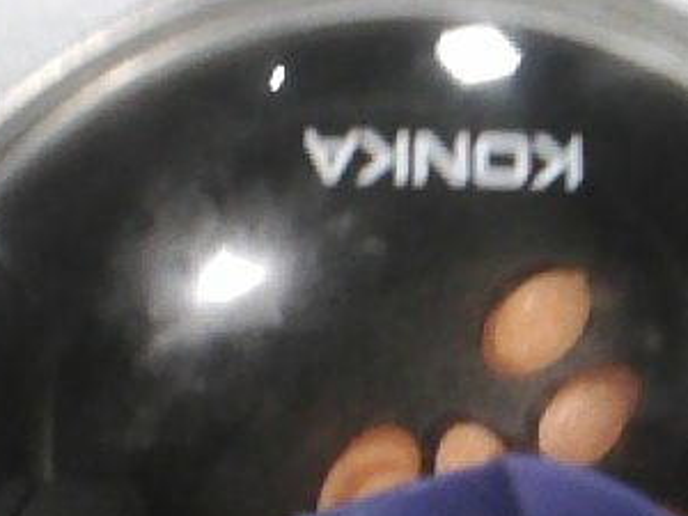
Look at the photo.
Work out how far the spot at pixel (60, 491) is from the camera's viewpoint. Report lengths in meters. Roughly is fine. Looks like 0.11 m.
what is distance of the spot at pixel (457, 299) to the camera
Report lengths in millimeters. Close to 251 mm.
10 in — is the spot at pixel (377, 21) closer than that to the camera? Yes.
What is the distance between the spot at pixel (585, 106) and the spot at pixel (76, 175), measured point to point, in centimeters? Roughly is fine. It comes to 8 cm.
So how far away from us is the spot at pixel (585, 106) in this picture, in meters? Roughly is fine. The depth is 0.15 m.
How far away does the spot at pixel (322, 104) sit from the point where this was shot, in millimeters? Roughly 199 mm from the viewpoint.
